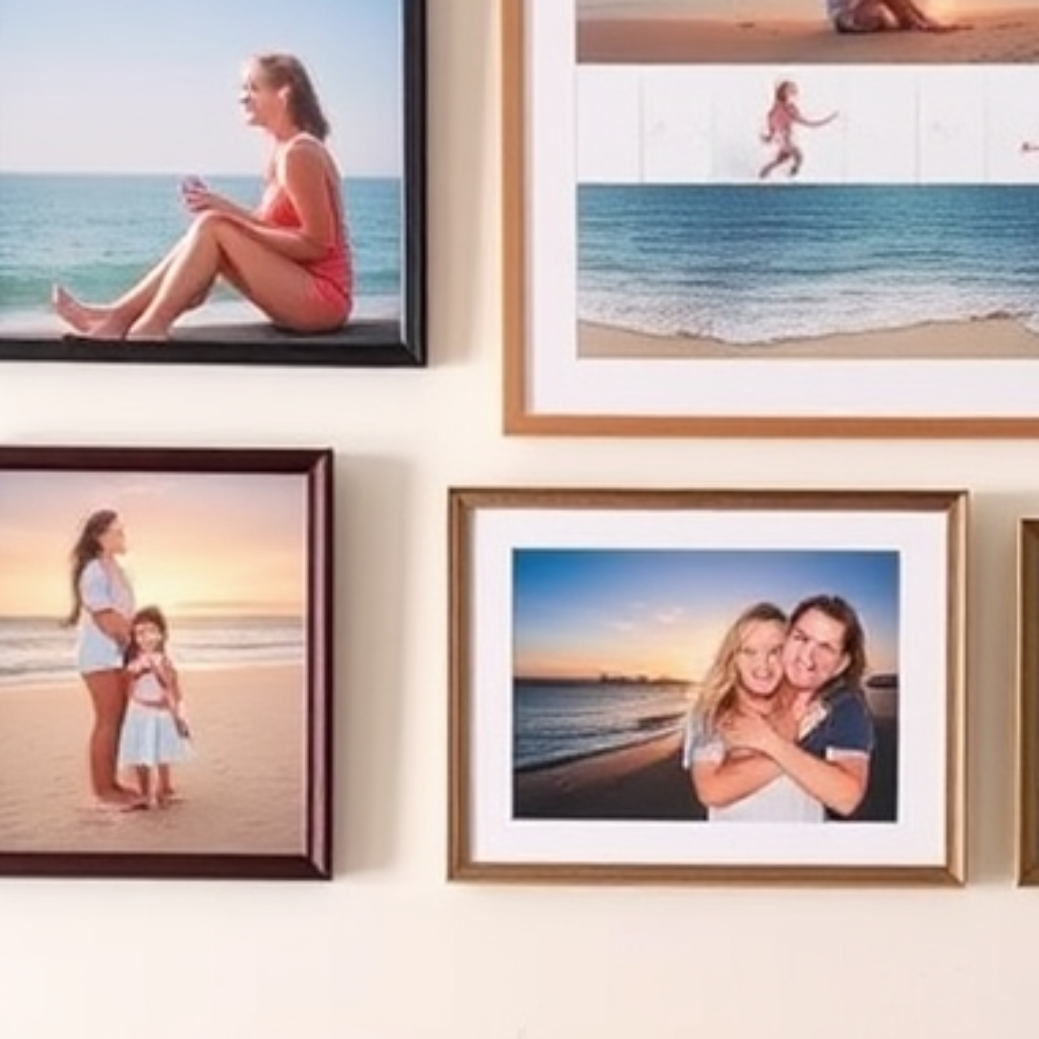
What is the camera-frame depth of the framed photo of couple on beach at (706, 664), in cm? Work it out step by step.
Edge pixels: (449, 687), (964, 687)
Actual span parallel to the image plane ≈ 31.8 cm
Span in the image = 964 - 449 = 515 px
Focal length ≈ 3200 px
Depth = focal length · actual span / span in the image = 3200 · 31.8 / 515 = 197.6 cm
